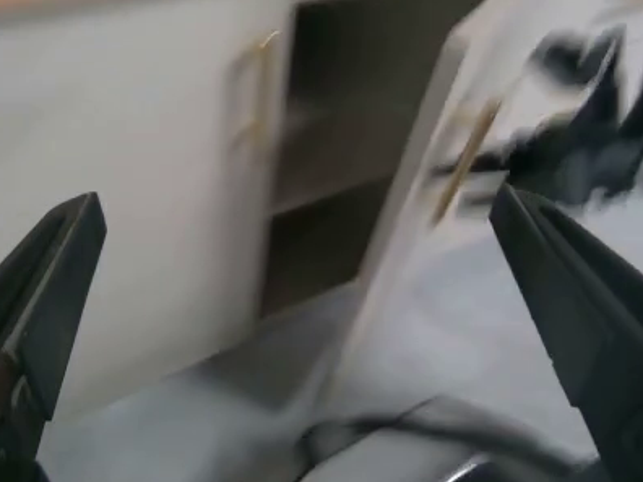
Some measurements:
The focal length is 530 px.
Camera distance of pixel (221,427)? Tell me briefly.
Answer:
Roughly 91.7 cm from the viewpoint.
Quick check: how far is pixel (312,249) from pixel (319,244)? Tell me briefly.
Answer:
Roughly 1.8 cm in a straight line.
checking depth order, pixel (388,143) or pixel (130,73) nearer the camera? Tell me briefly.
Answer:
pixel (130,73)
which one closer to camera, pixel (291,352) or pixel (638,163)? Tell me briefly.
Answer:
It's pixel (638,163).
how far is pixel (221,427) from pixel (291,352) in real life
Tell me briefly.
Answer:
Best guess: 19.6 cm.
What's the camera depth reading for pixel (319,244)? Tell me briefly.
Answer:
Roughly 100.1 cm from the viewpoint.
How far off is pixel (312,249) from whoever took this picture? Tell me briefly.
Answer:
Close to 99.1 cm.
